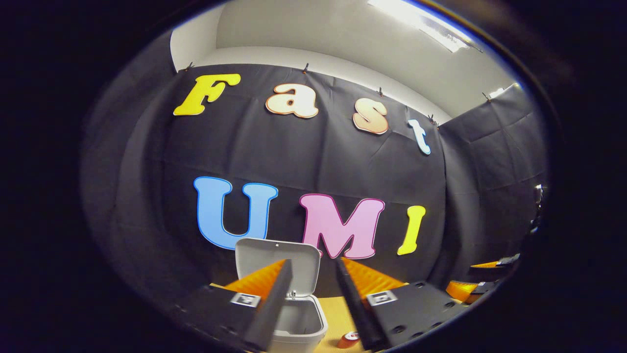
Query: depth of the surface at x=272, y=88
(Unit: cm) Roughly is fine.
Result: approximately 58 cm
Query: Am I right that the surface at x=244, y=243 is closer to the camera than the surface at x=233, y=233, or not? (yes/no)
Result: yes
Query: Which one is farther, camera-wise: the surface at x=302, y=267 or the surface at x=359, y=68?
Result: the surface at x=359, y=68
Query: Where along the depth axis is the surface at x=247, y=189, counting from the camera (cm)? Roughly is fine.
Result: approximately 53 cm
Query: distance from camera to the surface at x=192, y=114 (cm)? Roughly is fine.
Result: approximately 50 cm
